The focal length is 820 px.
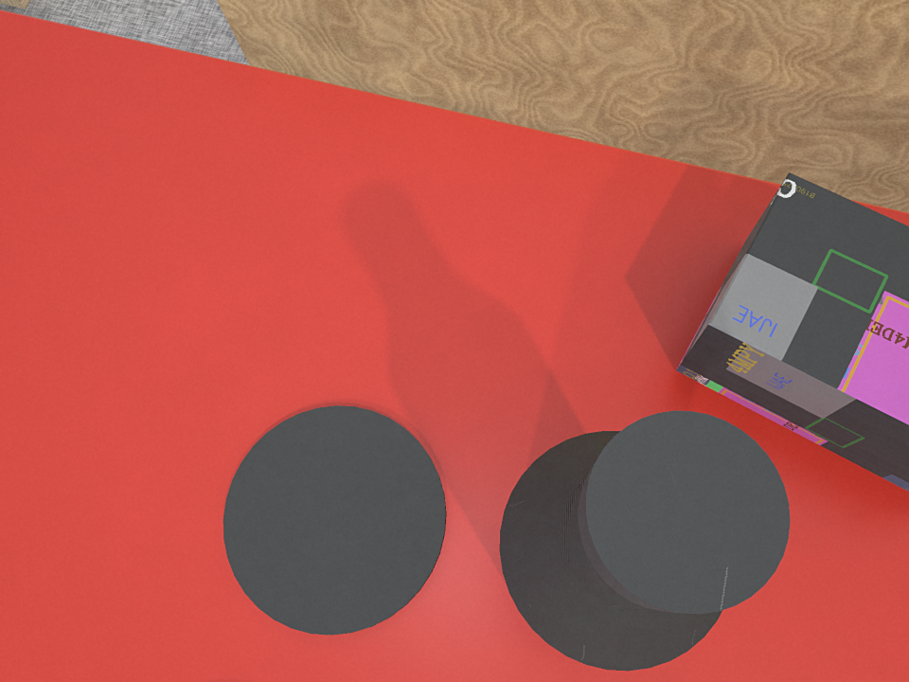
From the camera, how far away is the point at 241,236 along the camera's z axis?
0.400 meters

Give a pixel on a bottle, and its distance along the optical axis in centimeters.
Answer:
[645,536], 12.3 centimeters

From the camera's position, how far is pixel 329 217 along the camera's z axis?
1.312ft

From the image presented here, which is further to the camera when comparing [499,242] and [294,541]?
[499,242]

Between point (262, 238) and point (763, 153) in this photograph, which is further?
point (763, 153)

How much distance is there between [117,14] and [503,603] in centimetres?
144.5

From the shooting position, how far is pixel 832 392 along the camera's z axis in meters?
0.296

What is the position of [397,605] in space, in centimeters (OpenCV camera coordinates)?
(-2.4, 10.9, 34.0)

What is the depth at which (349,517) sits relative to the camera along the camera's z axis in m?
0.352

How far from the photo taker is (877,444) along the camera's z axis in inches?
12.42

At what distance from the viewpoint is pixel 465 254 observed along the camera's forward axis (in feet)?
1.276

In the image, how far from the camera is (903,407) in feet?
0.941

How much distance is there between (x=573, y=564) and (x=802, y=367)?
0.166 m

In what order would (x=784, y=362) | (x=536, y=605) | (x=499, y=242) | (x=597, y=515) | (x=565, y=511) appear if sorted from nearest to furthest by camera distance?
(x=597, y=515) → (x=565, y=511) → (x=536, y=605) → (x=784, y=362) → (x=499, y=242)

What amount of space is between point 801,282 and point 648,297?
0.083 metres

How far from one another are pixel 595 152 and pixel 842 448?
17.4 centimetres

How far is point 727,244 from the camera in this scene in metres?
0.381

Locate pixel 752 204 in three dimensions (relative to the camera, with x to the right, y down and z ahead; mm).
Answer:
(139, -64, 386)
